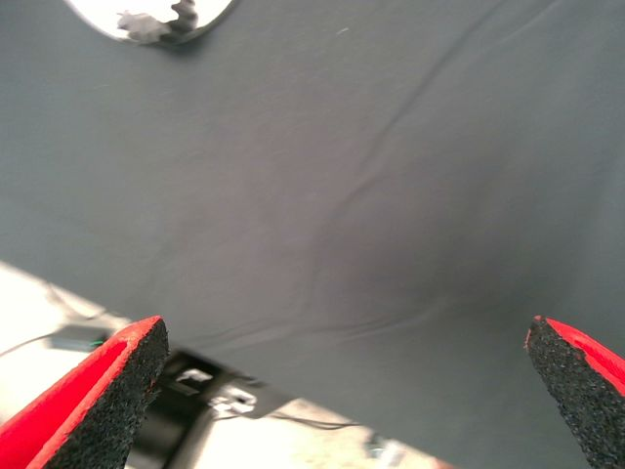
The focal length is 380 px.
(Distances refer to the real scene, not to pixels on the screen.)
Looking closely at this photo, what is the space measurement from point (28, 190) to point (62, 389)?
0.938 feet

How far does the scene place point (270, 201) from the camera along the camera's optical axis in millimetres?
257

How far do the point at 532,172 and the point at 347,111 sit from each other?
4.64 inches

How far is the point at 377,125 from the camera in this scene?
0.232 m

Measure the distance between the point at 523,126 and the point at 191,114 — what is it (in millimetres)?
206

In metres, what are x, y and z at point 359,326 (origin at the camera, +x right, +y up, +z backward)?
(0.032, -0.061, -0.272)

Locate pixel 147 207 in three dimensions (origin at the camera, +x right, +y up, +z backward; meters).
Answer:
(-0.121, 0.025, -0.270)

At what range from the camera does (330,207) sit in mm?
251

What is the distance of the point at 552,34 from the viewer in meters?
0.201

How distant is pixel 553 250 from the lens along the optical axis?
0.235 meters

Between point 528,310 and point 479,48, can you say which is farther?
point 528,310

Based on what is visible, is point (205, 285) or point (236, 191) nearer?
point (236, 191)

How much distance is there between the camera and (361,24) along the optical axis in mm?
214

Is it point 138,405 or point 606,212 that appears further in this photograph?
point 606,212

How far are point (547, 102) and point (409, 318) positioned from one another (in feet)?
0.517

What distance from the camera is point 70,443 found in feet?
0.198

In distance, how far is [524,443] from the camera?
274 mm

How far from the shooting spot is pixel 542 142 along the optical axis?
21.9cm

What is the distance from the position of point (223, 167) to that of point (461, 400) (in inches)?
9.39

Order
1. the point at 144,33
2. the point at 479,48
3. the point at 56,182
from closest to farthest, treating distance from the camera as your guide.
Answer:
1. the point at 479,48
2. the point at 144,33
3. the point at 56,182

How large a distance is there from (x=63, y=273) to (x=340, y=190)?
23.5 cm

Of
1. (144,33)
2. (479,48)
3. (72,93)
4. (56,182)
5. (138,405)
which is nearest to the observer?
(138,405)

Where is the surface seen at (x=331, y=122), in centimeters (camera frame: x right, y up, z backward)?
(1.0, 7.5, -23.6)
